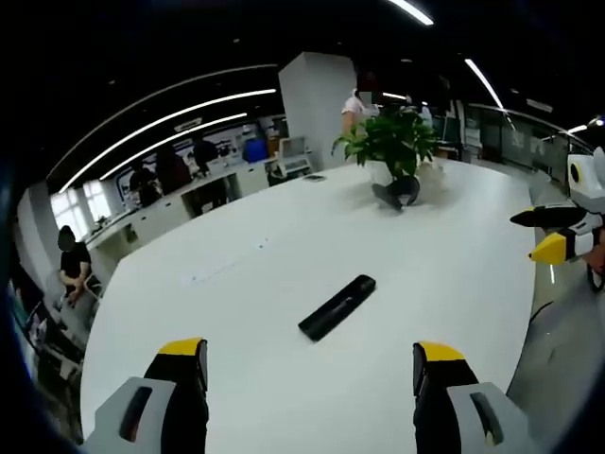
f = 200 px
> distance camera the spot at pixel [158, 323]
Around 32.5 cm.
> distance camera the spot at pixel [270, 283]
Around 39.6 cm.
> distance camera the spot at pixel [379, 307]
Around 29.6 cm.
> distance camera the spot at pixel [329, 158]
Around 247.0 cm.
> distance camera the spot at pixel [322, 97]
Around 216.3 cm.
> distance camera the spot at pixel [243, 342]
Around 27.9 cm.
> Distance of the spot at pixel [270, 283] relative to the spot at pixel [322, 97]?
Roughly 266.7 cm.
